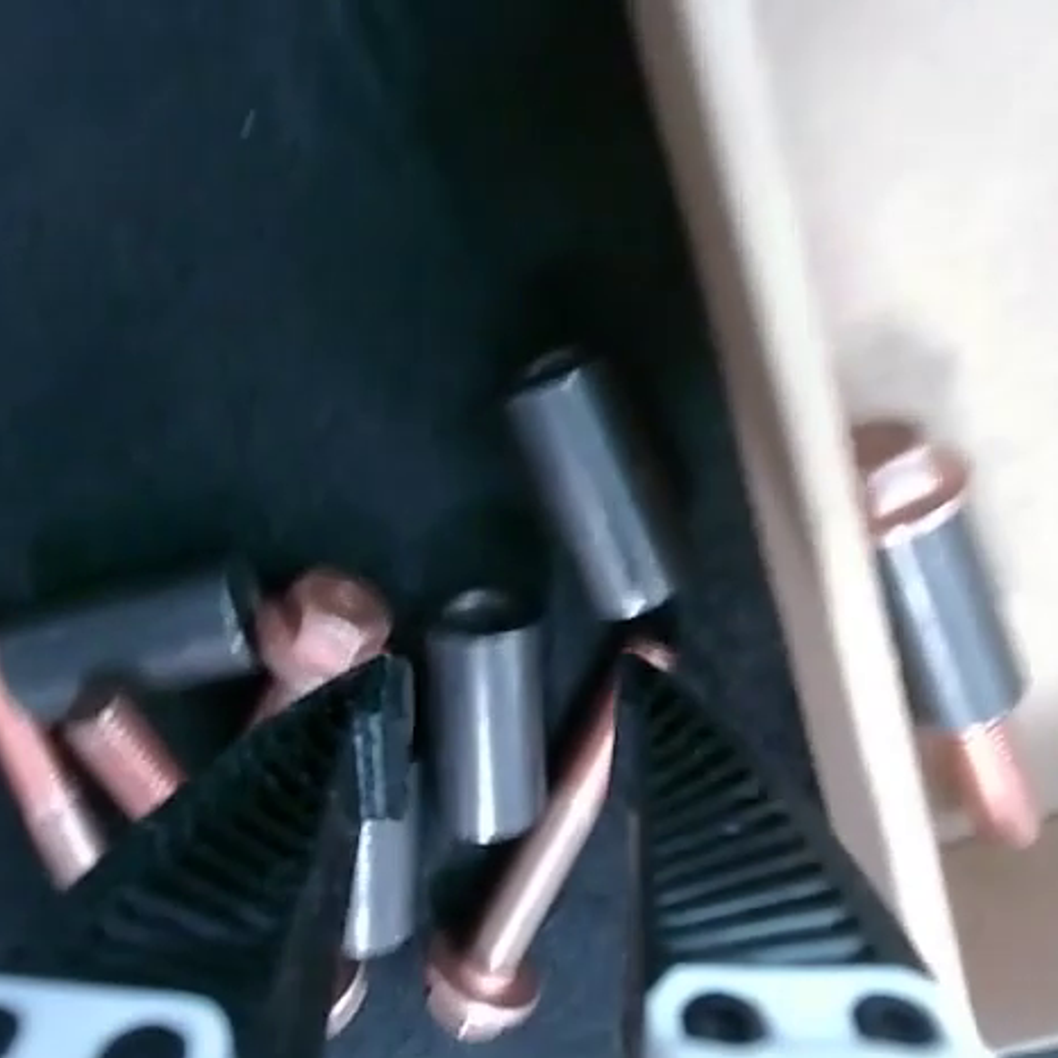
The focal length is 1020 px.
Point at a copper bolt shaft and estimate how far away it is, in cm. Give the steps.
Pixel: (121, 750)
Endpoints: (95, 778), (153, 733)
Apparent size = √((153 − 95)² + (778 − 733)²) = 73 px
True size ≈ 1.1 cm
Depth = focal length × true size / apparent size = 1020 × 1.1 / 73 = 15.4 cm
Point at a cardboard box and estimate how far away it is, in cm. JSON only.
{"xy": [938, 194], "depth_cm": 13.4}
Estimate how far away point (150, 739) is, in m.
0.151
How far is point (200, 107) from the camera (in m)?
0.128
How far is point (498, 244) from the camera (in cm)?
13.6
